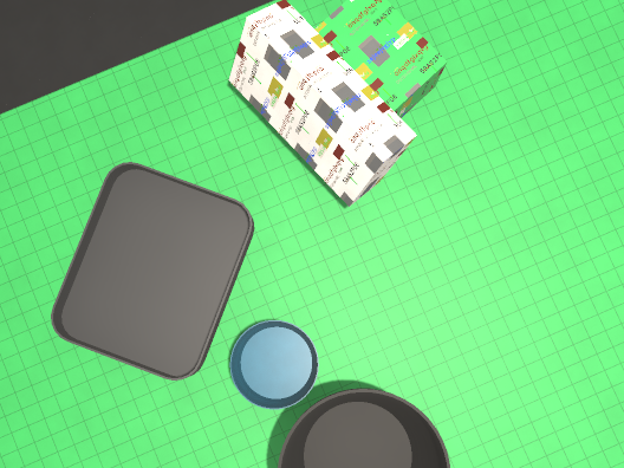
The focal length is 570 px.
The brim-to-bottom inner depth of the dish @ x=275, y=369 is 2.6cm.
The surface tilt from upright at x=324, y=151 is 27 deg.
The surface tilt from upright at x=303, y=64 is 64 deg.
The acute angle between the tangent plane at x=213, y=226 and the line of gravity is 90 deg.
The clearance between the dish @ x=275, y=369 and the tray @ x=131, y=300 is 2.6cm.
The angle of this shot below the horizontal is 81 deg.
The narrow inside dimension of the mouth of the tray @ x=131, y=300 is 14.6cm.
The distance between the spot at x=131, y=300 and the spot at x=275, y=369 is 15.7cm.
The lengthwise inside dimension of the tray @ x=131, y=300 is 17.9cm.
